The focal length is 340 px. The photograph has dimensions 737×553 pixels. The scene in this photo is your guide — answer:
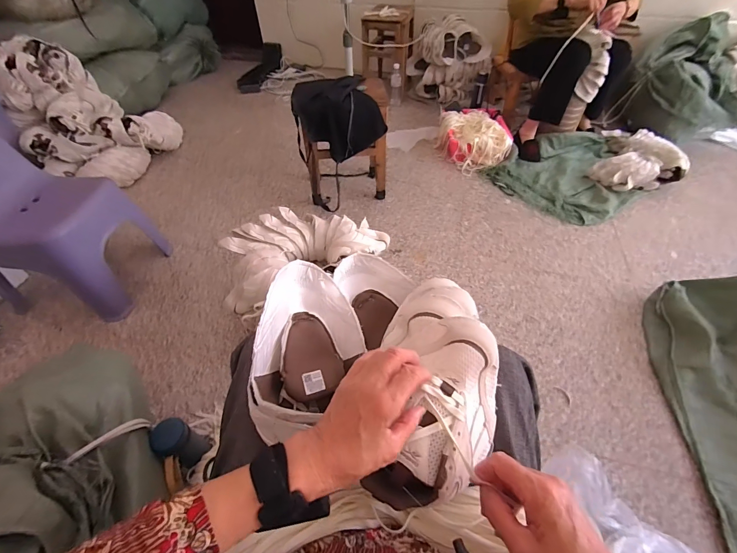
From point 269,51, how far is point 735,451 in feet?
9.10

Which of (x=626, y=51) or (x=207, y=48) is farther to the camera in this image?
(x=207, y=48)

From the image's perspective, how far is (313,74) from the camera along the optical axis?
2.35 m

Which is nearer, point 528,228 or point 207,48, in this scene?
point 528,228

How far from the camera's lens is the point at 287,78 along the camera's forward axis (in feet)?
7.28

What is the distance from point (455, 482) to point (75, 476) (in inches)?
22.80

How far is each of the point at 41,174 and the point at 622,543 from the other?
165.1 cm

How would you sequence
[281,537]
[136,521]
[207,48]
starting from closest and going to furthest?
[136,521]
[281,537]
[207,48]

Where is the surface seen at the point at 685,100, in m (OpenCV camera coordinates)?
(1.453, -0.807, 1.551)

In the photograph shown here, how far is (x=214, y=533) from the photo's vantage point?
0.25 meters

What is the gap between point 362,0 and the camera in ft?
6.47

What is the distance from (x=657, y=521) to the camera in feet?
2.45

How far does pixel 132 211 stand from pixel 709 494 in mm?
1685

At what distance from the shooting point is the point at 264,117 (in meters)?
1.86

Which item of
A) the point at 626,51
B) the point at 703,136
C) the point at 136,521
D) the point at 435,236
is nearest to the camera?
the point at 136,521

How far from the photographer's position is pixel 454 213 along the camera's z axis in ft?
4.66

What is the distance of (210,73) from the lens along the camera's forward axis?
2283 mm

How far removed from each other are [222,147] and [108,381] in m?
1.35

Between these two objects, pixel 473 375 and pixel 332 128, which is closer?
pixel 473 375

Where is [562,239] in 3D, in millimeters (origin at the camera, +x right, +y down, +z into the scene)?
(748, -142, 1306)

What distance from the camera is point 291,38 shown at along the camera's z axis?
219.0cm

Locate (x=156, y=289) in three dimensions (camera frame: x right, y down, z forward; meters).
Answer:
(-0.699, 0.044, 1.117)

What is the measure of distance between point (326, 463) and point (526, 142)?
1776 mm
